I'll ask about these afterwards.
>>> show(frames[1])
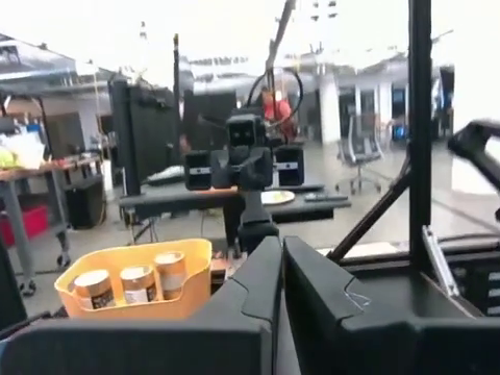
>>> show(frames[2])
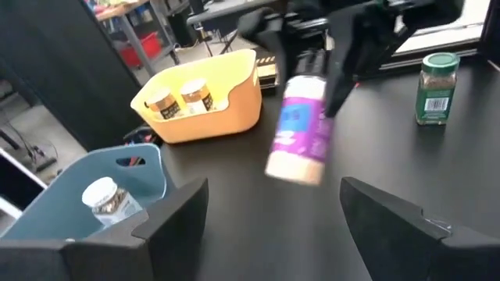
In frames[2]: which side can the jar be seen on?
right

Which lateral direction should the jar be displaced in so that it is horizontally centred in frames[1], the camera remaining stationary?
right

